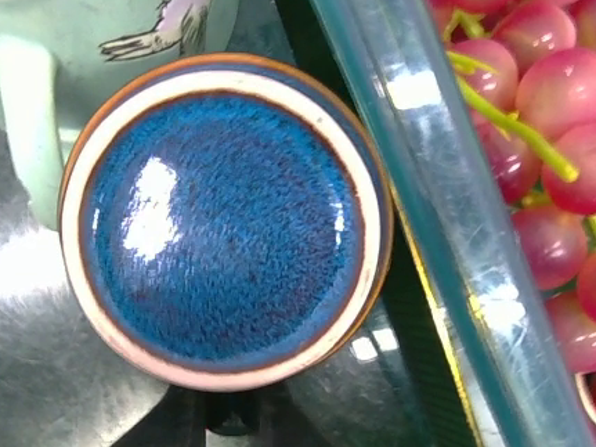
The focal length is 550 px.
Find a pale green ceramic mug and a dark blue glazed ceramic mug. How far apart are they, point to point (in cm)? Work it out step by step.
Pale green ceramic mug: pixel (36, 42), depth ≈ 10.4 cm
Dark blue glazed ceramic mug: pixel (226, 215), depth ≈ 8.6 cm
Difference in the image plane ≈ 5.3 cm
Depth difference = 10.4 − 8.6 = 1.8 cm
Distance = √(difference in the image plane² + depth difference²) = √(5.3² + 1.8²) = 5.6 cm
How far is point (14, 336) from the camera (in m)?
0.169
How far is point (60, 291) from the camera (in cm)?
16.7
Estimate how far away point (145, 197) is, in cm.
8.6
